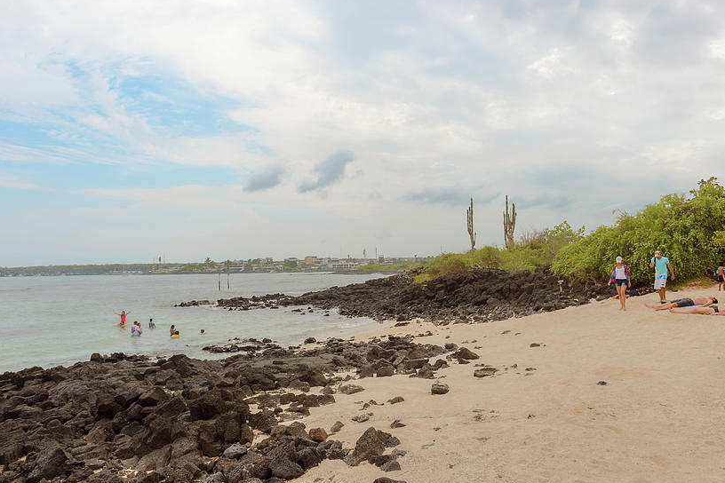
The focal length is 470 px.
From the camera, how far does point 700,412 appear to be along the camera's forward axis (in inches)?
249

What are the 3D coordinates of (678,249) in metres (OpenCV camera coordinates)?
(12.47, 0.31, 18.29)

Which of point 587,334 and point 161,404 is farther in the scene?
point 587,334

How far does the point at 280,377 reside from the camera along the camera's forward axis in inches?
444

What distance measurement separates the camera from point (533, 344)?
12.5m

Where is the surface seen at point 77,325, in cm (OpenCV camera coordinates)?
(-1978, 587, 3295)

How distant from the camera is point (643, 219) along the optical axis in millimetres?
20148

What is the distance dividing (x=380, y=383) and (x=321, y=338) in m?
12.2

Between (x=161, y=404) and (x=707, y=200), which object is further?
(x=707, y=200)

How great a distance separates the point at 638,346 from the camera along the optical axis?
10729 mm

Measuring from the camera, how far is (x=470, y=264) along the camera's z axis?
3969 centimetres

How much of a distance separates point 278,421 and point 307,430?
0.75 metres

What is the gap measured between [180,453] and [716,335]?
1140 cm

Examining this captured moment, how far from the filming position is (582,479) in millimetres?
4714

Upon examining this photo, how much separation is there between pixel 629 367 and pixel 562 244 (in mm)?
27271

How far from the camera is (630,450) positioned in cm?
532

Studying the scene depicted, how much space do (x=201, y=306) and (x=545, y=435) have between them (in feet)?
146

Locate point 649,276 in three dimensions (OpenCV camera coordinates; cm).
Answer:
(1179, 146, 1908)

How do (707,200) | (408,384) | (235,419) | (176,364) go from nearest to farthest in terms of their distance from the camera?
(235,419) < (408,384) < (176,364) < (707,200)

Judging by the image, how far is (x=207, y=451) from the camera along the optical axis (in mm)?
6746

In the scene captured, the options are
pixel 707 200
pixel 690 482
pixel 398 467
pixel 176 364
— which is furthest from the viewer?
pixel 707 200

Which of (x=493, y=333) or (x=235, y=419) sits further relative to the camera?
(x=493, y=333)

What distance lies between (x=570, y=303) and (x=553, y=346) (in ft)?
25.4
